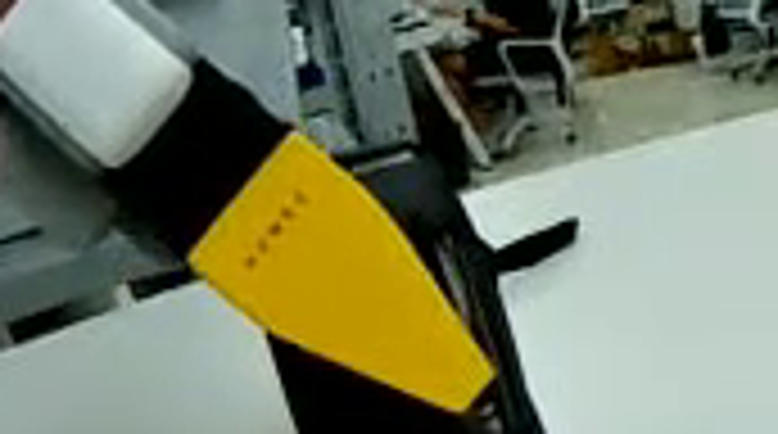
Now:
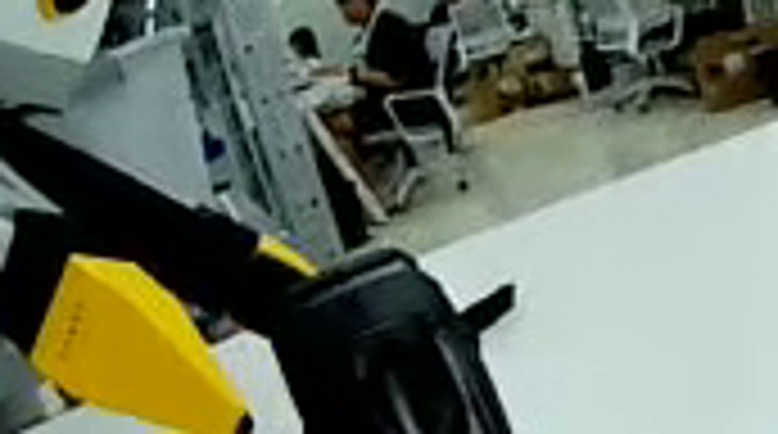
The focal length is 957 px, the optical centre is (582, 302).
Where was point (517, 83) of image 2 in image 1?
[636, 41]
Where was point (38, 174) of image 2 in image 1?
moved
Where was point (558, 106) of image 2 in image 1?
[674, 68]
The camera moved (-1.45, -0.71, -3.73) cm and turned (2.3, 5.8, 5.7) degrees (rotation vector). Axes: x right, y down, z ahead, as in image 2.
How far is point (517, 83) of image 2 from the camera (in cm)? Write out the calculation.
Match in image 1: (636, 41)
Lens distortion: too large to triangulate
Depth by eye ≈ 538.8 cm
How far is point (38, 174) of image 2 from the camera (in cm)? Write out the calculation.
Match in image 1: it moved, so can't triangulate
Depth by eye ≈ 23.8 cm
